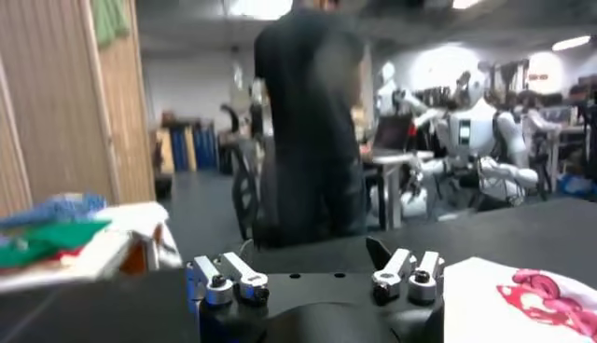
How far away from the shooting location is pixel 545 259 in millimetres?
613

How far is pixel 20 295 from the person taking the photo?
58.2cm

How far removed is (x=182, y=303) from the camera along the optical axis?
1.697 feet

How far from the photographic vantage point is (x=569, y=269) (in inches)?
22.29

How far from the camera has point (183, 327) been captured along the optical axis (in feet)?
1.461
